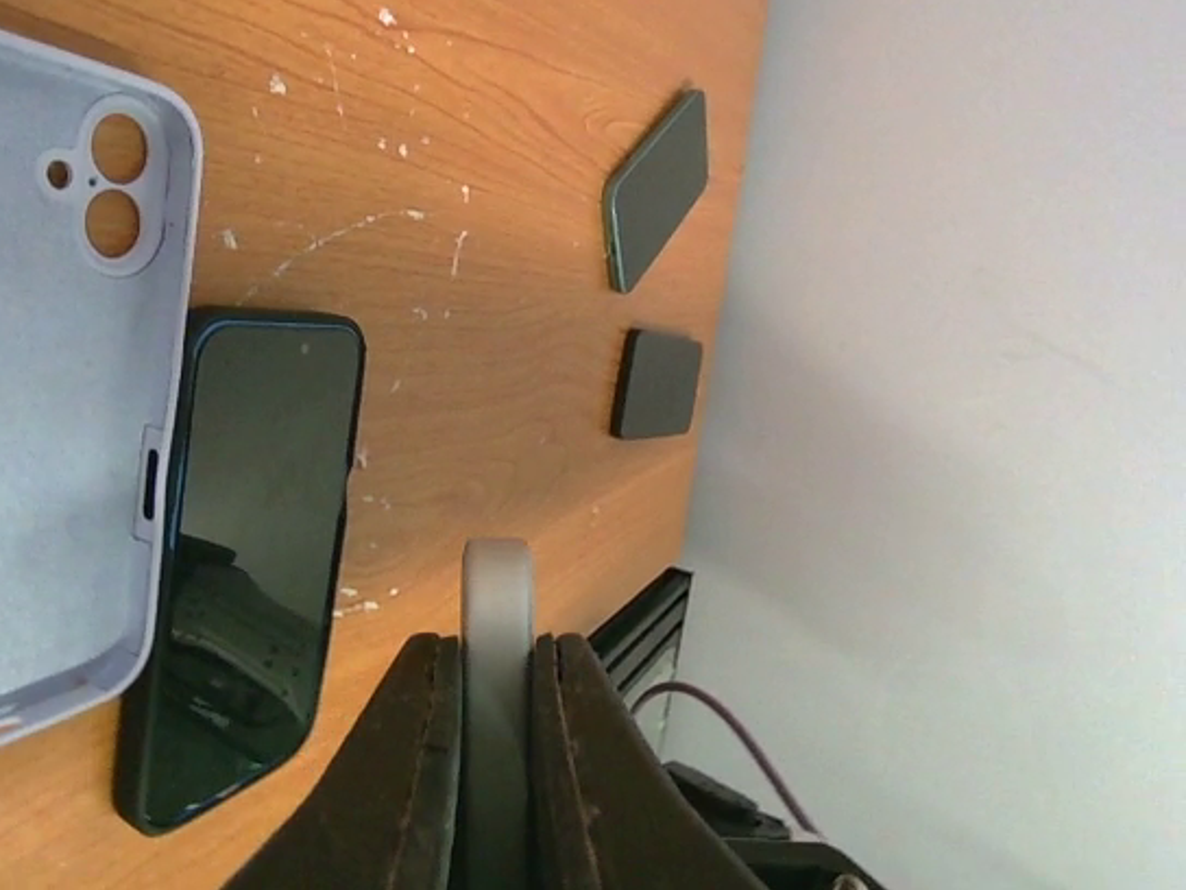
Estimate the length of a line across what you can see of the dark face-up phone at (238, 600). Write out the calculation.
Real size: about 15.2 cm
Edge pixels: (201, 815), (289, 312)
Size in pixels = sqrt((289 - 201)^2 + (815 - 312)^2) = 511 px
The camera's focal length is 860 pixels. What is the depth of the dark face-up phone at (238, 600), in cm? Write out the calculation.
Depth = focal length * real size / size in pixels = 860 * 15.2 / 511 = 25.6 cm
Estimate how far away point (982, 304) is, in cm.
65.2
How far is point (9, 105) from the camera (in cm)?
17.6
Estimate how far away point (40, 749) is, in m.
0.212
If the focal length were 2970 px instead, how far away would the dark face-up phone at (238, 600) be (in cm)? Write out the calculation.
Depth = focal length * real size / size in pixels = 2970 * 15.2 / 511 = 88.3 cm
